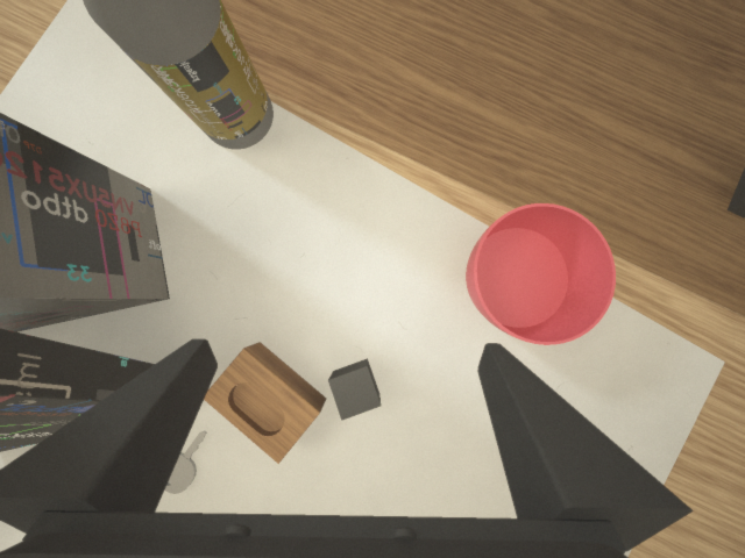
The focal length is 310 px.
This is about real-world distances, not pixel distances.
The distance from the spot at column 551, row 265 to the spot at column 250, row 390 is 24 cm.
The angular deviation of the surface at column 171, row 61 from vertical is 1 degree.
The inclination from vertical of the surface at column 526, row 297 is 90 degrees.
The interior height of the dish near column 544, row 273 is 4 cm.
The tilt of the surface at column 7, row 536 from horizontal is 32 degrees.
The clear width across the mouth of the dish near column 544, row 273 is 9 cm.
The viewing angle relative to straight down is 4 degrees.
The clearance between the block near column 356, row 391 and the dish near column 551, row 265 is 9 cm.
